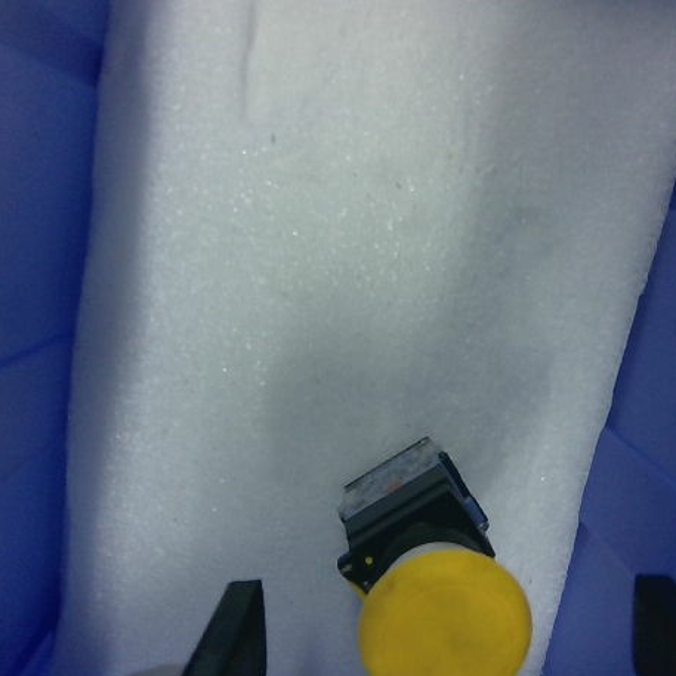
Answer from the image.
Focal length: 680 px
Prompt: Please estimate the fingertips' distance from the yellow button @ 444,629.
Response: 0.5 in

